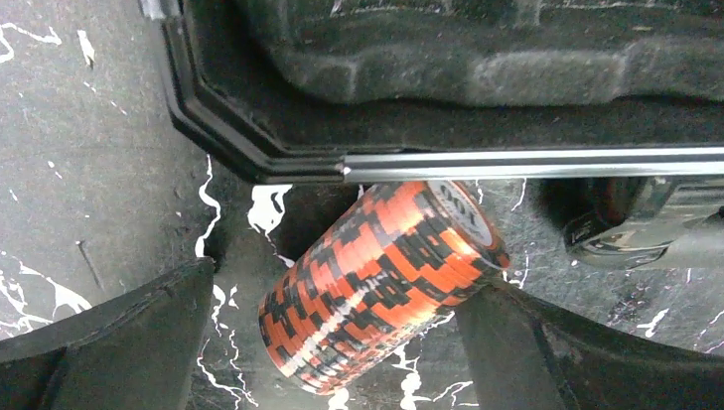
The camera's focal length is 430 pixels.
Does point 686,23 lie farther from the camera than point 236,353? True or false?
false
